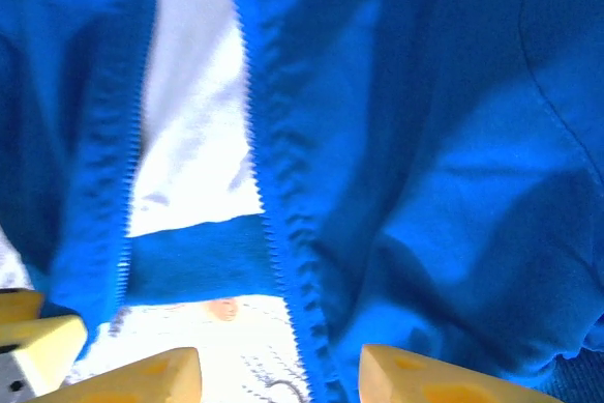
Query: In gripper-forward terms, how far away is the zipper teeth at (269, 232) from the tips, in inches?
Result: 3.4
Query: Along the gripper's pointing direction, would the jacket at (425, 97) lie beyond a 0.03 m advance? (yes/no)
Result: Yes.
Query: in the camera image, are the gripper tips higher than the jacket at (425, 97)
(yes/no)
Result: No.
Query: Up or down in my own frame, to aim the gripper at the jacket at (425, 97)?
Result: up
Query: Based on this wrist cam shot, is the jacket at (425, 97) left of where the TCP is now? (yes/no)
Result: No.
